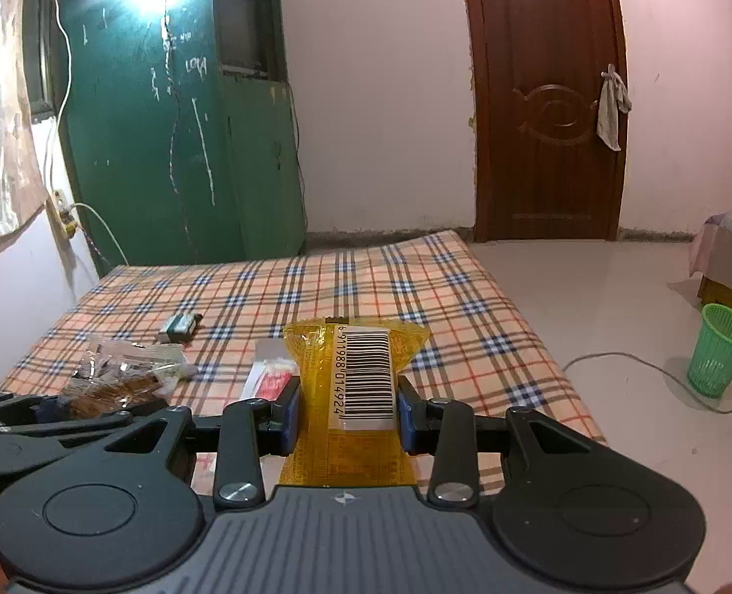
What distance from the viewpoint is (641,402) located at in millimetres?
839

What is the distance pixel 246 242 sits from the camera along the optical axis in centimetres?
99.3

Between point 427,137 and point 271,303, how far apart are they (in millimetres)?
1317

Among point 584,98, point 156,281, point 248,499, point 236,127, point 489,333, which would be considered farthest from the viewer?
point 584,98

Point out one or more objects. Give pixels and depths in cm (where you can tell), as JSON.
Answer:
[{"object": "green cabinet", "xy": [170, 130], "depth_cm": 81.0}, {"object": "green mesh bin", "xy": [721, 350]}, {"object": "cable", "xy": [618, 353]}, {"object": "yellow snack packet", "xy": [354, 373], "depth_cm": 12.7}, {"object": "brown door", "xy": [547, 110], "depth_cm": 148.8}]

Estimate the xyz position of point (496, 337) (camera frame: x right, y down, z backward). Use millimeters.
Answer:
(176, 55, -474)

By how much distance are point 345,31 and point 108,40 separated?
103.2 cm

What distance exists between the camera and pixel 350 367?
5.09 inches

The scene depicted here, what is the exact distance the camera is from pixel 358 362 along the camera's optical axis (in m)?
0.131

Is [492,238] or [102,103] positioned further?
[492,238]

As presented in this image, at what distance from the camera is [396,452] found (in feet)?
0.364

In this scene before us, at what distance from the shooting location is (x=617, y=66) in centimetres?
131.3

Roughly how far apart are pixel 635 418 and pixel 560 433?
107.4cm

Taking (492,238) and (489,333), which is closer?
(489,333)

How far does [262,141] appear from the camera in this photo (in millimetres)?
1093

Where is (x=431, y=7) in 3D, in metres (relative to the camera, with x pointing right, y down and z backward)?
(0.319, -1.310, -1.263)

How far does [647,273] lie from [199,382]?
199.1 centimetres

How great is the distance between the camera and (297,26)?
1.292 metres
